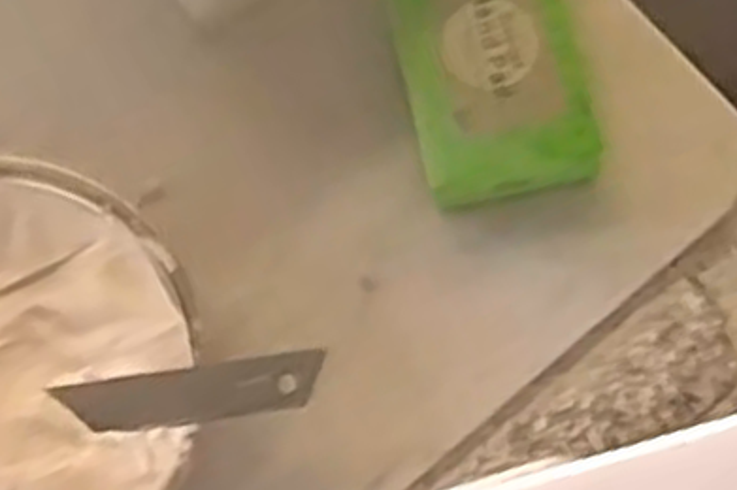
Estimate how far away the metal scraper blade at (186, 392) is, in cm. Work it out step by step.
Opposite edges: (54, 399), (325, 357)
Real size ≈ 8.6 cm
Apparent size = sqrt((325 - 54)^2 + (399 - 357)^2) = 274 px
Focal length ≈ 1270 px
Distance = focal length * real size / apparent size = 1270 * 8.6 / 274 = 39.9 cm
